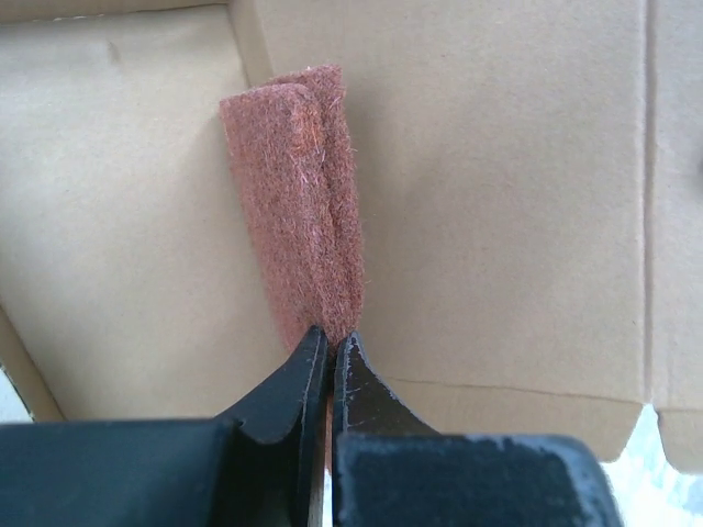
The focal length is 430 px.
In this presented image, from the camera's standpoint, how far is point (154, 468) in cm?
3.8

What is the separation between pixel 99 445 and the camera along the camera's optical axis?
0.107 ft

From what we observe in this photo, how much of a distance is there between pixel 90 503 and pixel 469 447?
28mm

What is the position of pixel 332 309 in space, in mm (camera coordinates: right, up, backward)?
(-8, -12, -126)

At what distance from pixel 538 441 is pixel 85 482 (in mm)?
34

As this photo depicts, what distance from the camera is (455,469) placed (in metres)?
0.032

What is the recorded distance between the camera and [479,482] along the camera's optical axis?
0.101 ft

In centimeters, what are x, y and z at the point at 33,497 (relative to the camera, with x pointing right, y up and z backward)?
(-2.3, -1.6, -3.0)

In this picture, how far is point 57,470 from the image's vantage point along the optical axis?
0.101 feet

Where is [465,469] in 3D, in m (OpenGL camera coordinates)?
(0.008, -0.015, -0.032)

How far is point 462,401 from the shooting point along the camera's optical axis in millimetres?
177

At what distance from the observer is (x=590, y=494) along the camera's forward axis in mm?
30

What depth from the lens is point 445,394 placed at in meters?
0.180

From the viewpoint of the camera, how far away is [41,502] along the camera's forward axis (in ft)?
0.097
